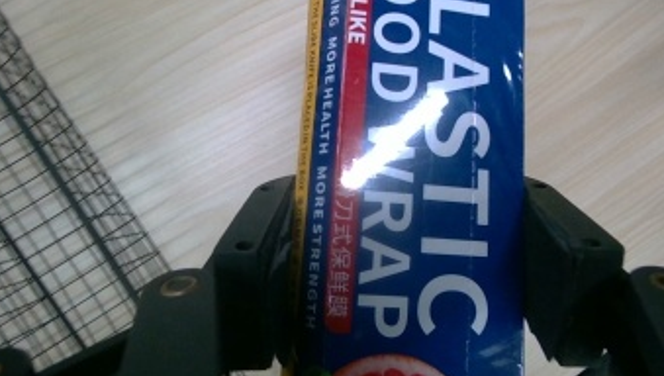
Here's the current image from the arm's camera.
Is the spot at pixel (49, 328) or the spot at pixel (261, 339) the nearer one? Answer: spot at pixel (261, 339)
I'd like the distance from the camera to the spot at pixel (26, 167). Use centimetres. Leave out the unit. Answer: 28.9
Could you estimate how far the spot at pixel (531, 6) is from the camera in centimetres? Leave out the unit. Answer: 33.2
